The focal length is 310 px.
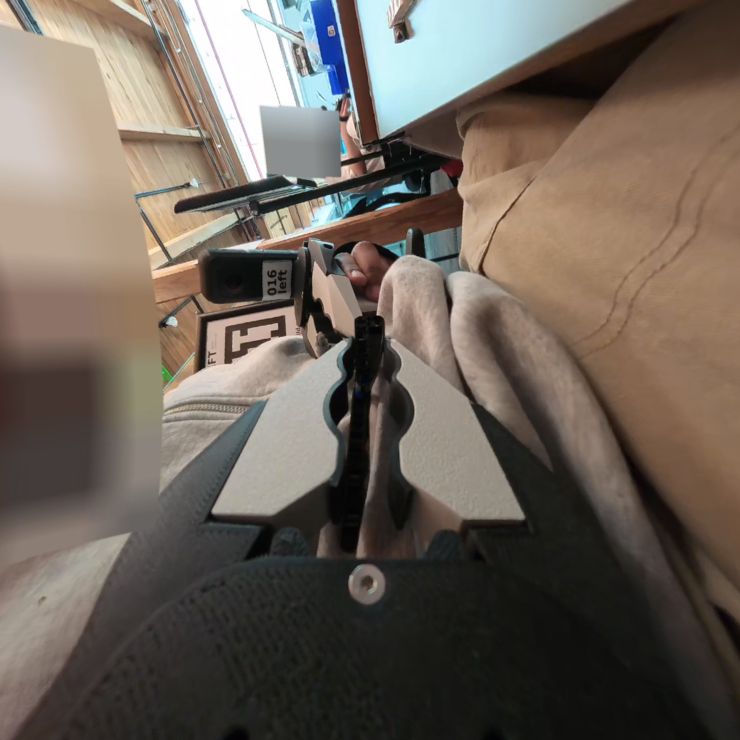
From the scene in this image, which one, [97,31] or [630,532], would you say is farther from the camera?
[97,31]

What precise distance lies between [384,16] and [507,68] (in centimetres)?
28.7

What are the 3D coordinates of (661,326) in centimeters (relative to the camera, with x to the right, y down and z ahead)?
(8.0, -1.2, 8.5)

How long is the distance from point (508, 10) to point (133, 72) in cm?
627.3

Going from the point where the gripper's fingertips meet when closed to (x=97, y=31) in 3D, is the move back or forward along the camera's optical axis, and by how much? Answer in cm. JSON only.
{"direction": "forward", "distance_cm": 342.8}

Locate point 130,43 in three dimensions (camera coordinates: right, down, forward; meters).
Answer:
(-3.156, -4.291, 4.083)

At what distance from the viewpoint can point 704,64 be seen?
0.246 feet

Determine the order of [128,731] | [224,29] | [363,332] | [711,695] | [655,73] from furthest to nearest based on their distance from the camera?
[224,29]
[363,332]
[655,73]
[711,695]
[128,731]

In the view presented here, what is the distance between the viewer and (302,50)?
2.13 meters

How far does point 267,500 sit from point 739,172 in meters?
0.12

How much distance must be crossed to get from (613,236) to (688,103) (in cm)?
3.2

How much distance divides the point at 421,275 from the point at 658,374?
0.321ft

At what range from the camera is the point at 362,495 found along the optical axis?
12.3 centimetres

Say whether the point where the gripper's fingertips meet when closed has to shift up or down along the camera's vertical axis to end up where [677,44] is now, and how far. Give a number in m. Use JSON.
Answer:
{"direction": "up", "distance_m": 0.073}

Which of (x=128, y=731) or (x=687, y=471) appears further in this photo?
(x=687, y=471)

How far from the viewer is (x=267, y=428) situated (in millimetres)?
85

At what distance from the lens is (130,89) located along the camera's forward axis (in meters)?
3.91

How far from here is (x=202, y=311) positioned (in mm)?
4052

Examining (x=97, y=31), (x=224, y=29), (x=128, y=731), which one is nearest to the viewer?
(x=128, y=731)

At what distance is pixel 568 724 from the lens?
38 millimetres

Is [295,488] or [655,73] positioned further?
[655,73]

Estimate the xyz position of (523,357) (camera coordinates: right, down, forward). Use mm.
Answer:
(56, -5, 114)

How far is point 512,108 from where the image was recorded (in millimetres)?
190

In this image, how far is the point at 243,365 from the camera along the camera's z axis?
28.7 centimetres

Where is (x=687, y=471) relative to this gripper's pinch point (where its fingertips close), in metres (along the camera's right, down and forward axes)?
(0.081, 0.040, -0.073)

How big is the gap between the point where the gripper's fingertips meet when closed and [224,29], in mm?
7159

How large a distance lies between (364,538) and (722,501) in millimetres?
102
